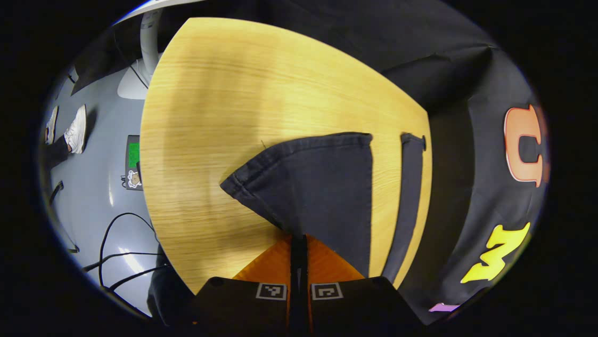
Which one is more distant from the lens: the spot at pixel (217, 265) or the spot at pixel (433, 227)? Answer in a sentence.
Comparing the spot at pixel (217, 265) with the spot at pixel (433, 227), the object at greater depth is the spot at pixel (433, 227).
If I'm looking through this camera, how far away is the spot at pixel (209, 263)? No need to be exact. Answer in a sentence.
The distance between the lens and the spot at pixel (209, 263) is 107 mm.
Measure the spot at pixel (433, 227) to the spot at pixel (209, 263), straight line. No need to be exact. Answer in a sentence.
The direct distance between the spot at pixel (433, 227) and the spot at pixel (209, 263) works out to 764 mm.
Order the spot at pixel (358, 107) and the spot at pixel (285, 83) by distance to the camera: which is closest? Answer in a sentence.
The spot at pixel (358, 107) and the spot at pixel (285, 83) differ in depth, and the closer of them is the spot at pixel (285, 83).
What is the distance between the camera and the spot at pixel (408, 274)? No need to be exact. Answer in a sentence.
From the look of it, the spot at pixel (408, 274) is 565 mm from the camera.
